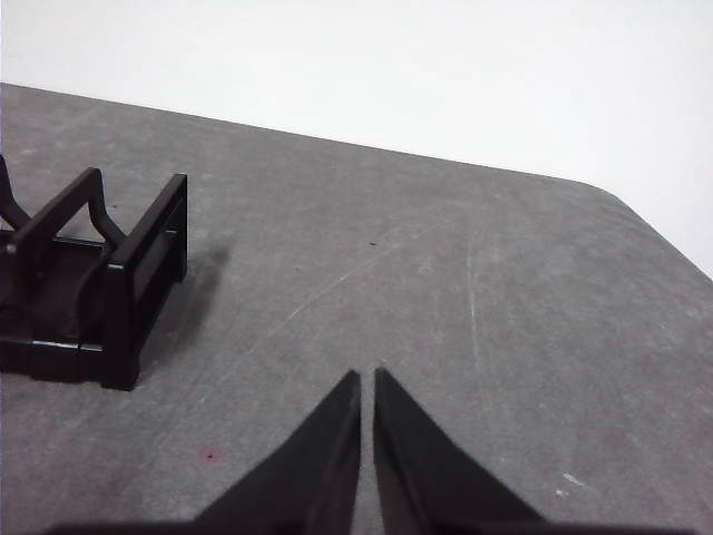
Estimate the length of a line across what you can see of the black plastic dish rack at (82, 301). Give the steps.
Real size ≈ 12.5 cm
Edges: (76, 381), (97, 169)
Size in the image = √((97 − 76)² + (381 − 169)²) = 213 px
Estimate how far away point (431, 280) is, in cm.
42.6
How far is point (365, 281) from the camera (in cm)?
40.4
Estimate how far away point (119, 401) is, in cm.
26.2
